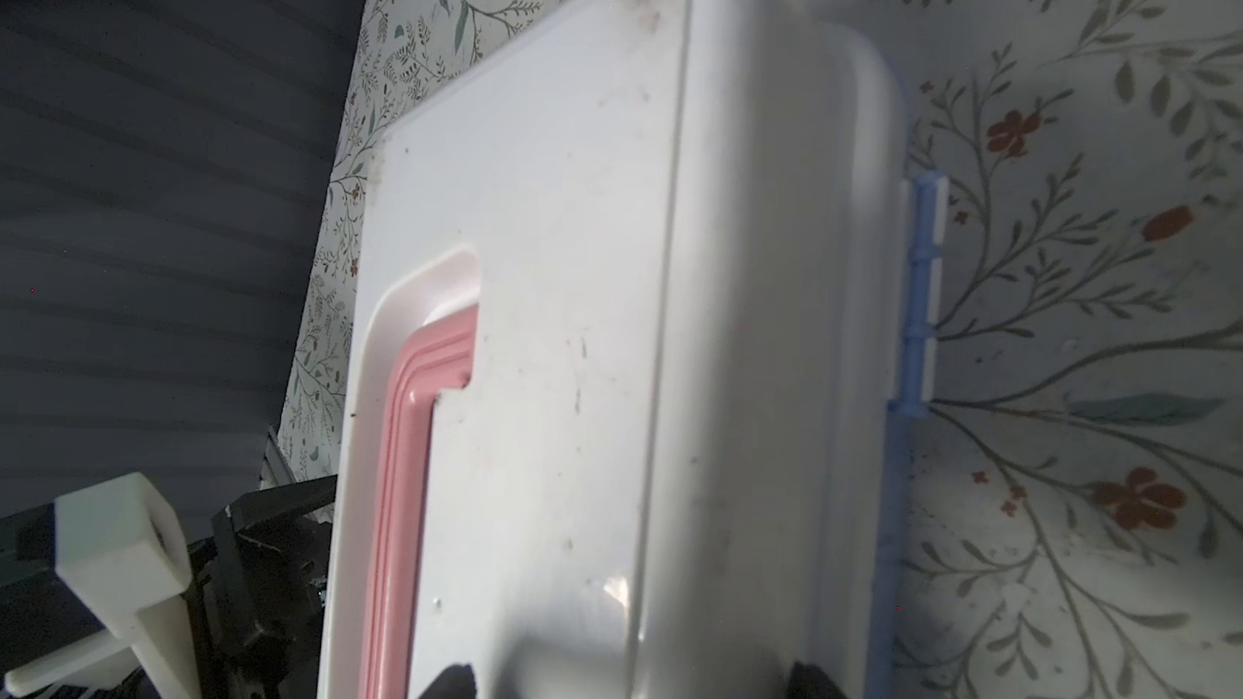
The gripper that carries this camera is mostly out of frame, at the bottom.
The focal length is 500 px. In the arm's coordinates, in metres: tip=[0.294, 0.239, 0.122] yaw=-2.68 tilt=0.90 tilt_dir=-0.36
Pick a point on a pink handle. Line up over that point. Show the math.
Pink handle: pixel (438, 350)
Spot straight below the gripper: (627, 693)
Error right in the picture ≈ -0.053 m
Error up in the picture ≈ 0.069 m
Picture right, in the arm's axes = (cos(yaw), sin(yaw)) = (cos(-2.68), sin(-2.68)) = (-0.895, -0.445)
Picture up, in the arm's axes = (-sin(yaw), cos(yaw)) = (0.445, -0.895)
Move = error right × picture right + error up × picture up = -0.053 × (-0.895, -0.445) + 0.069 × (0.445, -0.895) = (0.078, -0.038) m
Goal = tip + move = (0.294, 0.239) + (0.078, -0.038) = (0.372, 0.201) m
Distance to move = √(0.078² + (-0.038)²) = 0.087 m
Lined up before moving (within 0.02 m)? 0.087 ≥ 0.02, so no
